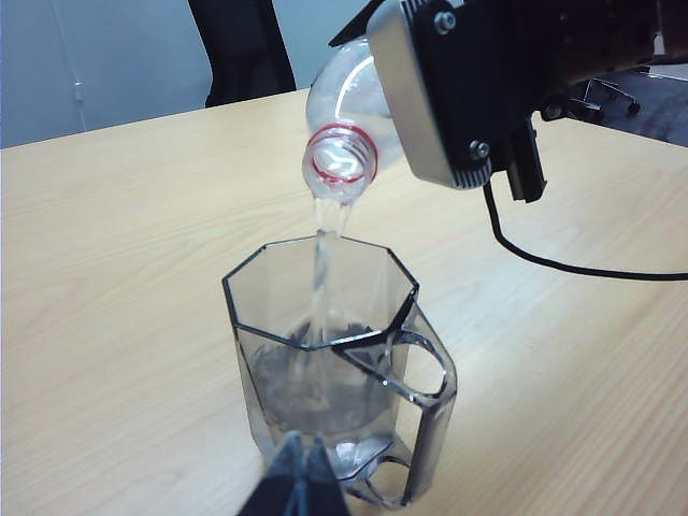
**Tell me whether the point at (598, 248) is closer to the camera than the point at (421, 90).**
Nope.

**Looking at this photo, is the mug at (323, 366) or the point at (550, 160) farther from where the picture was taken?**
point at (550, 160)

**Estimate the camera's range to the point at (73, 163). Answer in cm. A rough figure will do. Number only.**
58

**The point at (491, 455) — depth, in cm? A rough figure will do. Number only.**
25

